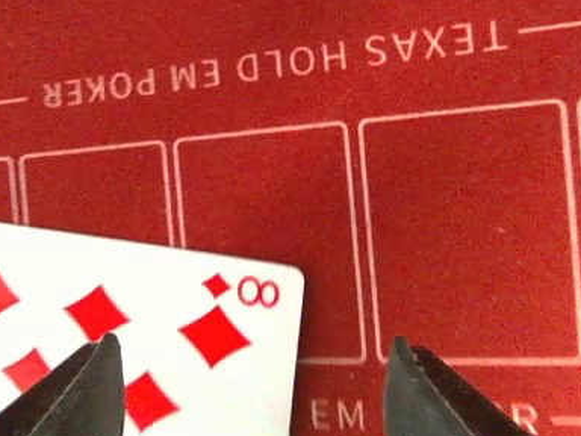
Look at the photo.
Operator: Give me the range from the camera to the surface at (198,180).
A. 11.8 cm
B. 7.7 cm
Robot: A. 11.8 cm
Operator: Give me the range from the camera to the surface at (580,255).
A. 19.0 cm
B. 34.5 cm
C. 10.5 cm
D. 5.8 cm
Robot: C. 10.5 cm
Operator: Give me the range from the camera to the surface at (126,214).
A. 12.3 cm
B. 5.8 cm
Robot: A. 12.3 cm
